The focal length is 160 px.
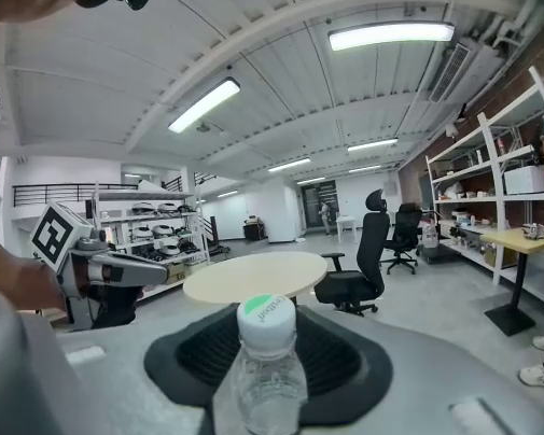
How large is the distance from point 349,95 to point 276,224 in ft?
13.899

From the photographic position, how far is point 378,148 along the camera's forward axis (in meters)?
4.068

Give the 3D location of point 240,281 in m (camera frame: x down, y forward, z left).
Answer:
(0.341, 0.818, 0.167)

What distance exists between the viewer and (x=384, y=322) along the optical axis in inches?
42.25

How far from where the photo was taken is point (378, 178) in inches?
196.92

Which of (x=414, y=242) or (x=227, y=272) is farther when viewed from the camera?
(x=414, y=242)

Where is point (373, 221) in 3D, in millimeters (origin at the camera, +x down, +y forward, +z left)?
(20, 1148, -781)

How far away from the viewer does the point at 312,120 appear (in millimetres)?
2515

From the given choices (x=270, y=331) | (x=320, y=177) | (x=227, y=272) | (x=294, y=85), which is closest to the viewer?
(x=270, y=331)

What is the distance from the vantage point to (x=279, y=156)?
429.9cm

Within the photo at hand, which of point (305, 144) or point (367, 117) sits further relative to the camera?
point (305, 144)

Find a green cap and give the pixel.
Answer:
(264, 316)

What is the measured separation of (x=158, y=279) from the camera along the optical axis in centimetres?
17.6

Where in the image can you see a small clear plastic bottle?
(268, 388)

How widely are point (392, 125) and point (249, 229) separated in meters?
5.144

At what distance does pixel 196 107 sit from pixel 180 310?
2.494 metres

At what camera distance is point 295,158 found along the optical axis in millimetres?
4573

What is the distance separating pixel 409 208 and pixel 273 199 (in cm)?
398.2

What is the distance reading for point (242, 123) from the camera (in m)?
2.572
